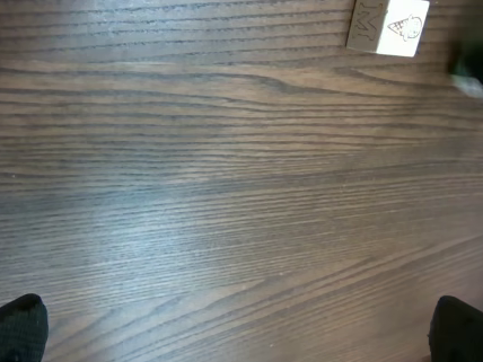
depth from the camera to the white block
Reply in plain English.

Maybe 7.8 in.

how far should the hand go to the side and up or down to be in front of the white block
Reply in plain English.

3.4 in to the right and 2.7 in up, then it's aligned.

